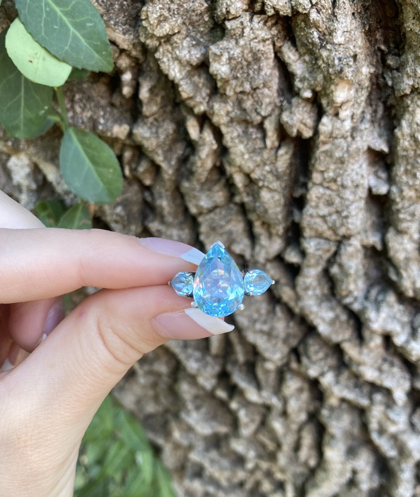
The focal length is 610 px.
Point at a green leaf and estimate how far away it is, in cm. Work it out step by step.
Position in the image: (89, 166)
Edges: (67, 131), (111, 201)
Size in pixels = √((111 - 67)² + (201 - 131)²) = 83 px
Real size ≈ 2.3 cm
Depth = focal length × real size / size in pixels = 610 × 2.3 / 83 = 16.9 cm
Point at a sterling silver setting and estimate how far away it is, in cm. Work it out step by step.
Position in the image: (220, 284)
Edges: (168, 284), (273, 282)
Size in pixels = √((273 - 168)² + (284 - 282)²) = 105 px
Real size ≈ 2.5 cm
Depth = focal length × real size / size in pixels = 610 × 2.5 / 105 = 14.5 cm
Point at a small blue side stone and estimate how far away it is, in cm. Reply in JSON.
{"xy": [256, 282], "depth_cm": 15.0}
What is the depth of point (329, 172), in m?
0.162
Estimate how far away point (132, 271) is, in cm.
15.6
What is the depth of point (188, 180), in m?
0.174
